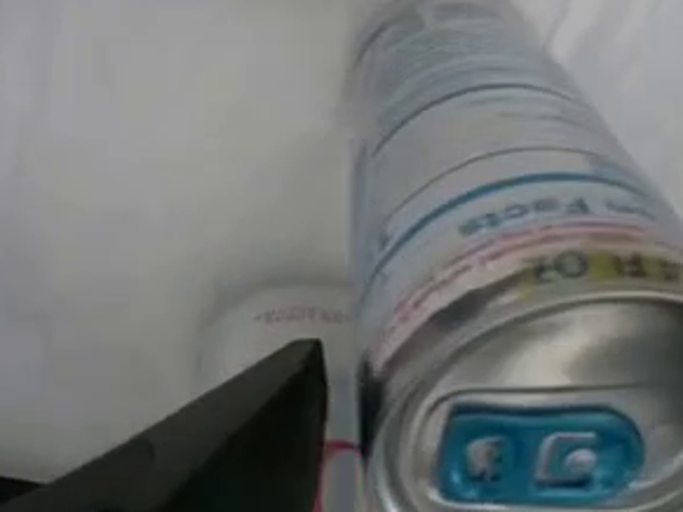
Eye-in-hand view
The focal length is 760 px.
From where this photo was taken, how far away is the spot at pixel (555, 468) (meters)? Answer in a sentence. The camera is separated from the spot at pixel (555, 468) by 0.089 m.
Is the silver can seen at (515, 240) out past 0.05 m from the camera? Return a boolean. True
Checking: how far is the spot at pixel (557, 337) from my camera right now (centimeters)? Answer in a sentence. Measured from the camera, the spot at pixel (557, 337) is 8.4 cm away.
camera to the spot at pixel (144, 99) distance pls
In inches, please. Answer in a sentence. From the lens, the spot at pixel (144, 99) is about 8.0 in away.
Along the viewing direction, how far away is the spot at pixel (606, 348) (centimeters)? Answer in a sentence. The spot at pixel (606, 348) is at a depth of 8.4 cm.
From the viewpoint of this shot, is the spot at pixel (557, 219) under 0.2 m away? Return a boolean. True
